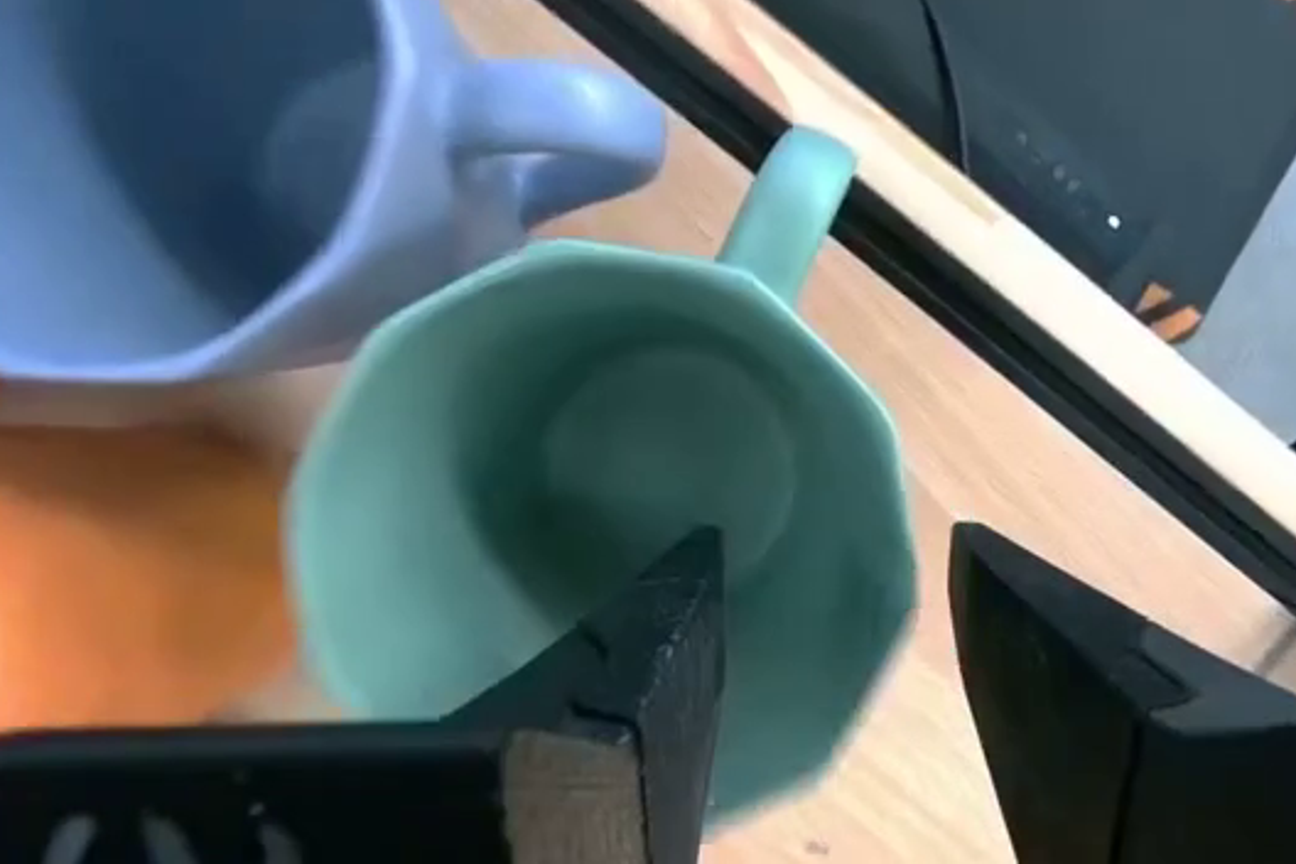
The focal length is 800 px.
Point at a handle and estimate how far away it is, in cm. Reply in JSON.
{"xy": [570, 116], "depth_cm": 12.1}
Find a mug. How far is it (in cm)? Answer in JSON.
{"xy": [258, 155], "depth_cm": 18.2}
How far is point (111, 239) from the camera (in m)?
0.15
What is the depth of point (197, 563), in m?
0.16
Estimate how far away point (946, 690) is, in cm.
21.4
